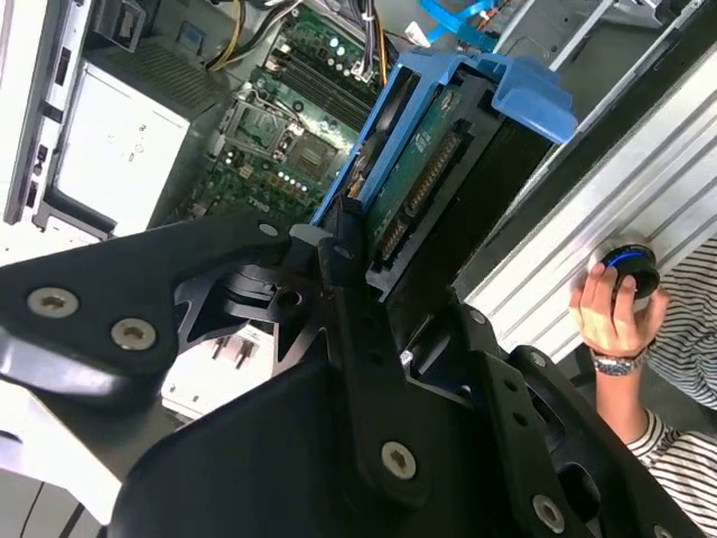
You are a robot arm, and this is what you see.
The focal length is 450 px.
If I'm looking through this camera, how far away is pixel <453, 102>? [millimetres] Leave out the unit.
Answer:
113
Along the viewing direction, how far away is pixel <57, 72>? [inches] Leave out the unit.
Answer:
12
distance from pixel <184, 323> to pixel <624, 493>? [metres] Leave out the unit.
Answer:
0.09
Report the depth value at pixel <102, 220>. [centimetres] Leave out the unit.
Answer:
37
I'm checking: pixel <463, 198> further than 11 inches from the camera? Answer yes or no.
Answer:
no
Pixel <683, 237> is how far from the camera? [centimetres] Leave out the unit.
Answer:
53
